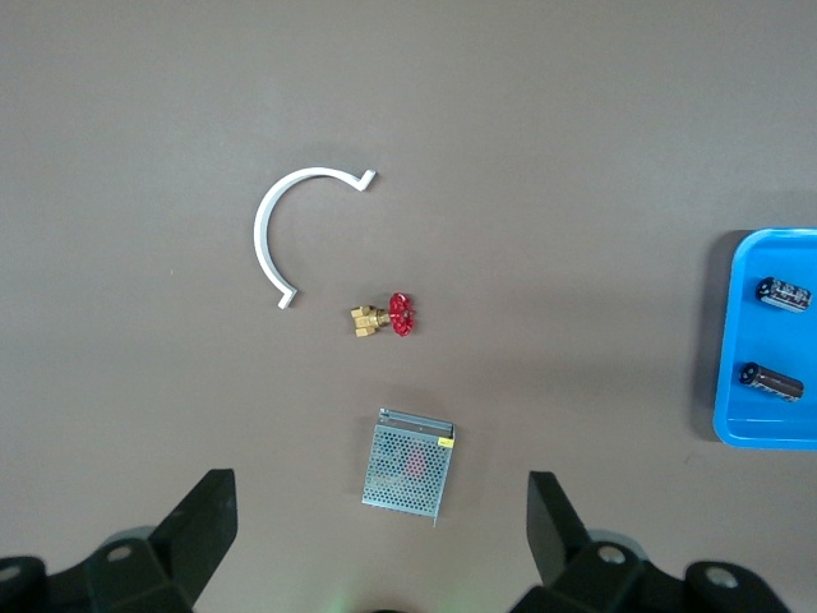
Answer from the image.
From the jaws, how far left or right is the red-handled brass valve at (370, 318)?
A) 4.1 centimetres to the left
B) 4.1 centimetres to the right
A) 4.1 centimetres to the left
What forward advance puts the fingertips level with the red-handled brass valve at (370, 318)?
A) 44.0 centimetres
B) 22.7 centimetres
A) 44.0 centimetres
